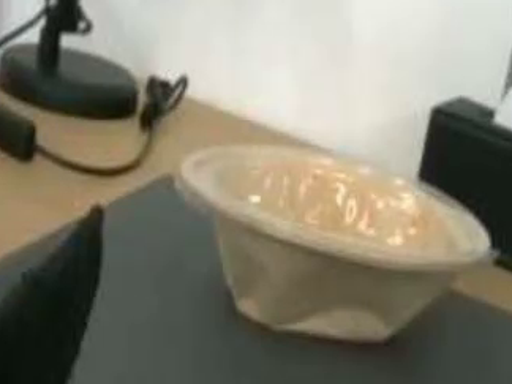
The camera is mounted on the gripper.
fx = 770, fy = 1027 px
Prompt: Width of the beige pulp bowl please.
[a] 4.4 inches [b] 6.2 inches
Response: b

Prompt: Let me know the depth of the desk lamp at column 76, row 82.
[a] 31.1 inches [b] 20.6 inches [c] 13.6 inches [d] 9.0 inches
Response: a

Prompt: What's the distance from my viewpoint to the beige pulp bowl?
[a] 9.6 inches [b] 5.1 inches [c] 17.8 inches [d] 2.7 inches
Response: c

